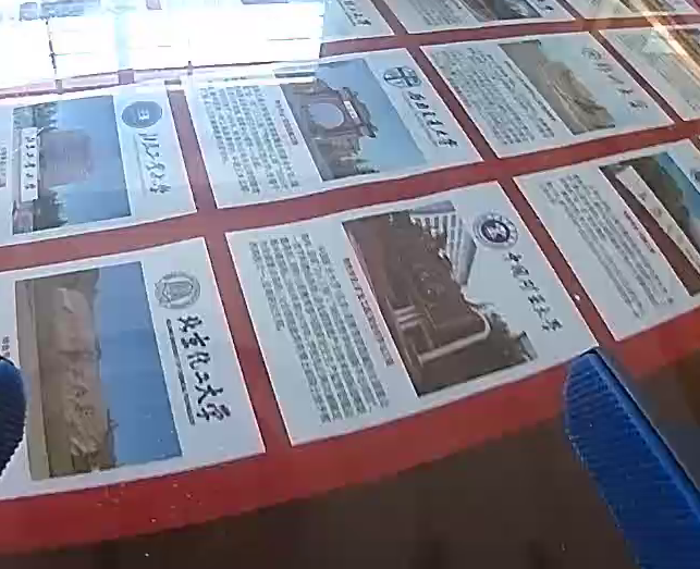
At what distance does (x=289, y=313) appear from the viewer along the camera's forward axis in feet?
0.63

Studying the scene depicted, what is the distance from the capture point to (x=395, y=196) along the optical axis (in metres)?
0.22

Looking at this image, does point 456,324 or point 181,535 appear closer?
point 181,535

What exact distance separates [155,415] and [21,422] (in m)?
0.06

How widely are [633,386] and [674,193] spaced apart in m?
0.17

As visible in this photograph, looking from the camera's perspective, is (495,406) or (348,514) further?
(495,406)

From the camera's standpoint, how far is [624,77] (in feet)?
0.94

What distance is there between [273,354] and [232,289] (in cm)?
2.4

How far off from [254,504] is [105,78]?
0.572 feet

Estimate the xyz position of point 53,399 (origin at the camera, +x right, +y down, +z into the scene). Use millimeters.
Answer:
(-77, 33, 164)

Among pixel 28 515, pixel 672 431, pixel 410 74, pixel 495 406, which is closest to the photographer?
pixel 672 431

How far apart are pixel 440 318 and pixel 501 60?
0.14 m

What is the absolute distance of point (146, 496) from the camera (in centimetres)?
15.4

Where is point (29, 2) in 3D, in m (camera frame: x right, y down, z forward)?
(-0.151, -0.129, 0.269)

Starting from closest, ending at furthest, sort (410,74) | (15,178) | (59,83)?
(15,178), (59,83), (410,74)

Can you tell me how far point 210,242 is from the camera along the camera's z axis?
20.3 cm

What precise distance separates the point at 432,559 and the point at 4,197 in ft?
0.56

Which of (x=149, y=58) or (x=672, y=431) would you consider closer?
(x=672, y=431)

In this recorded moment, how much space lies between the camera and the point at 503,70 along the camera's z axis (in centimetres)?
27.7

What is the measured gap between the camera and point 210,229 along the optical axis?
0.20 m

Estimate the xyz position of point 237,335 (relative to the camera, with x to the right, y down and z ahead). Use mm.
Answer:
(-31, 15, 185)

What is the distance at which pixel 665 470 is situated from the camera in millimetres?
84

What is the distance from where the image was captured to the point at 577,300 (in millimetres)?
207
